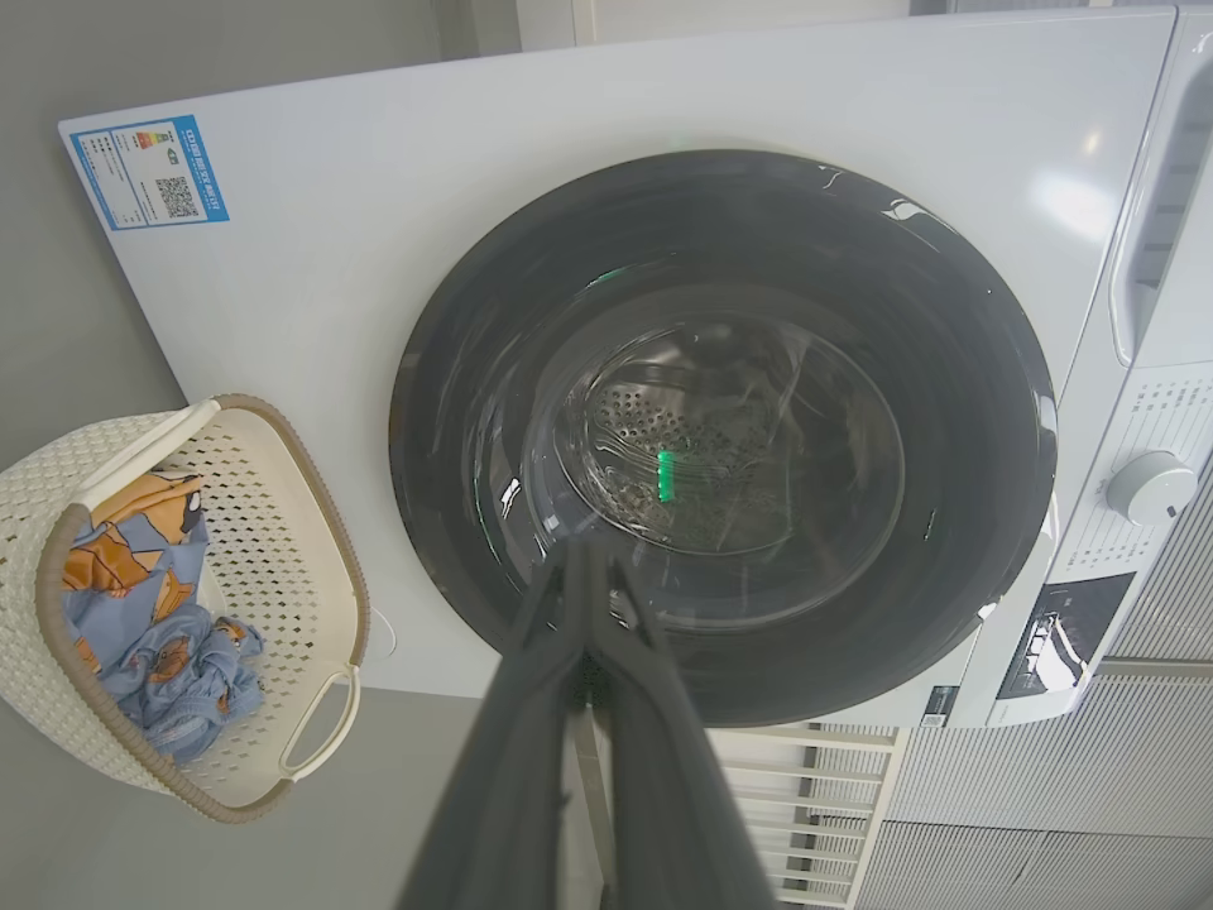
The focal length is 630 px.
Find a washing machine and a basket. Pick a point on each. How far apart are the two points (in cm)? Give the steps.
Washing machine: at (786, 305), depth ≈ 39.7 cm
Basket: at (281, 579), depth ≈ 55.6 cm
Gap in the image plane ≈ 45.3 cm
Depth gap = 55.6 − 39.7 = 15.9 cm
Distance = √(gap in the image plane² + depth gap²) = √(45.3² + 15.9²) = 48.0 cm
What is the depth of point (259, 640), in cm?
54.5
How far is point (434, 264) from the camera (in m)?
0.408
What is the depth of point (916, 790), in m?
1.889
